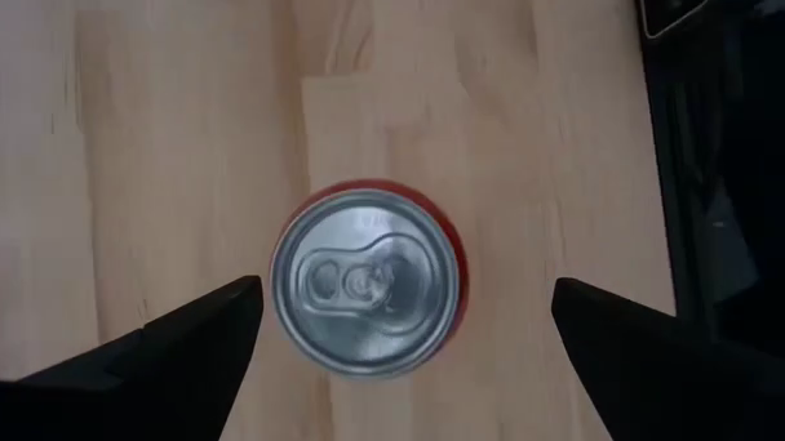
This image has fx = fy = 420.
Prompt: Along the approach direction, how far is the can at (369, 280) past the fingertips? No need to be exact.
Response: 0.01 m

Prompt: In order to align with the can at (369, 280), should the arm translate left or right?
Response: Left

